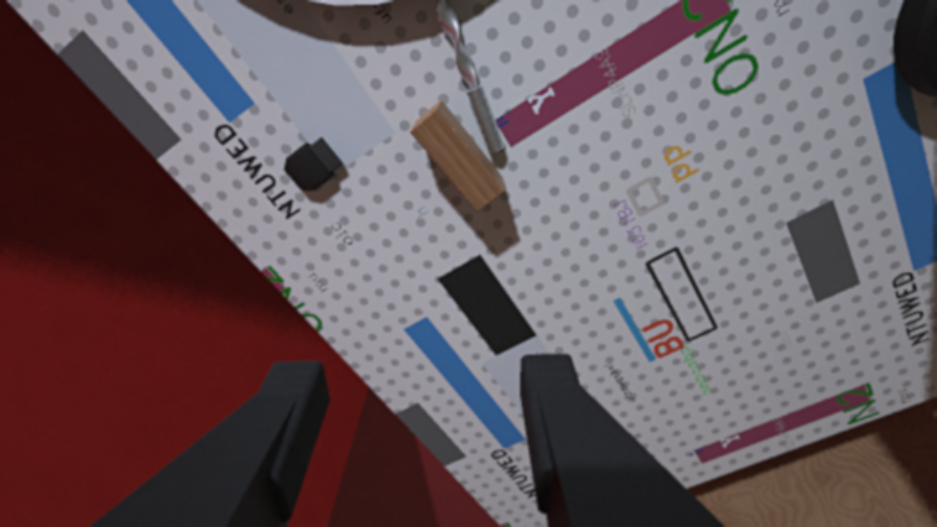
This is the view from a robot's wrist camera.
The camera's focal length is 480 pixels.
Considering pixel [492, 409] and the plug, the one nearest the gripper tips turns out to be the plug.
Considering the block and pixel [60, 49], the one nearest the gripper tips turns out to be the block.
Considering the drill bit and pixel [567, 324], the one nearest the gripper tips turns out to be the drill bit.
